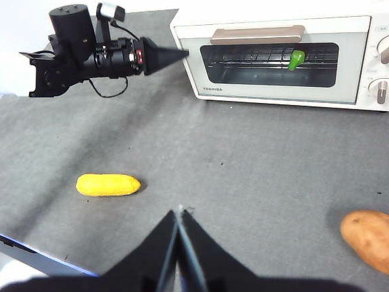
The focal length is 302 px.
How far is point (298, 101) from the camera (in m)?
0.544
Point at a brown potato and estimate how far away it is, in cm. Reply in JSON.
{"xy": [369, 240], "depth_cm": 36.9}
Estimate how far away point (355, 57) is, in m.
0.434
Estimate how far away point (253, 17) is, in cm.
44.3
